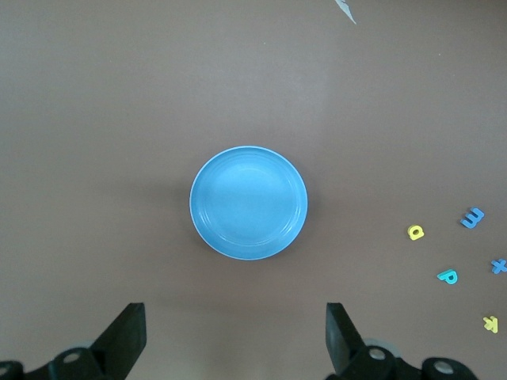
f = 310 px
### what's the forward distance to the blue plate near x=249, y=202 from the fingertips along the tool axis
1) 76.0 centimeters
2) 155.3 centimeters
3) 37.2 centimeters
4) 317.4 centimeters
3

### Would you say the end effector should go up or down, in its camera view, to point directly at the blue plate near x=249, y=202?
1) down
2) up
2

